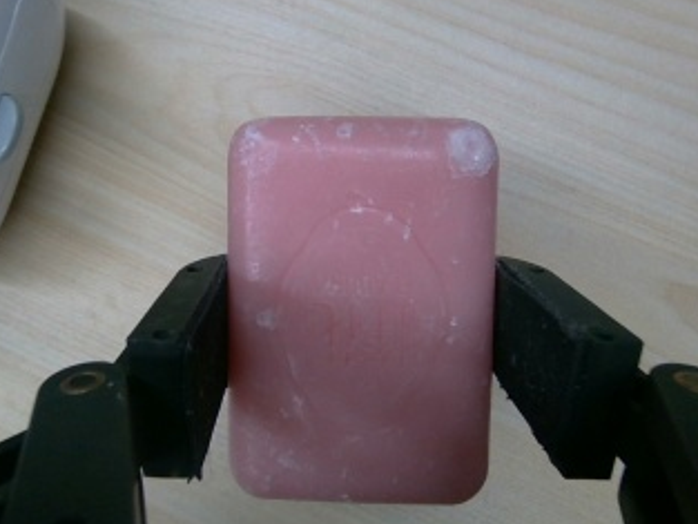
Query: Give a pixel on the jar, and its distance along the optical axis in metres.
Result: not found
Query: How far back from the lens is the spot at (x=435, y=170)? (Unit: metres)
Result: 0.084
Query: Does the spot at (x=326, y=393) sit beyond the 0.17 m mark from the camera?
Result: no
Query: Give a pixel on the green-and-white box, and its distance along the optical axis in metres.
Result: green-and-white box not found
